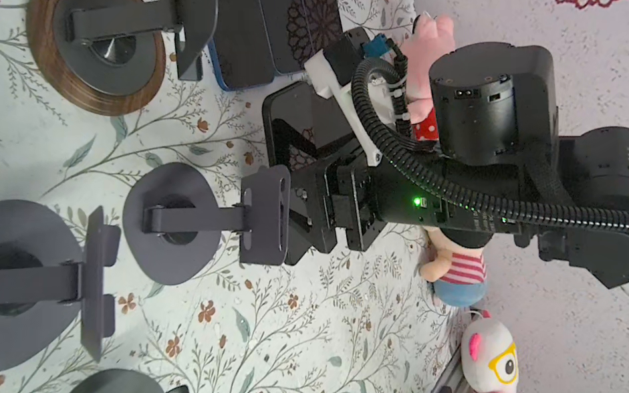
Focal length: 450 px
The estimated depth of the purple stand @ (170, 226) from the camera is 31.8 cm.
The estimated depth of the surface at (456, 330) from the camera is 75.4 cm.
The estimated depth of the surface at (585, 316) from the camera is 77.1 cm.
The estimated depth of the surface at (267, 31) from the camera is 43.1 cm.
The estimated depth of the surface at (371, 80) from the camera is 31.5 cm.
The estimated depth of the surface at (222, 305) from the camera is 37.6 cm.
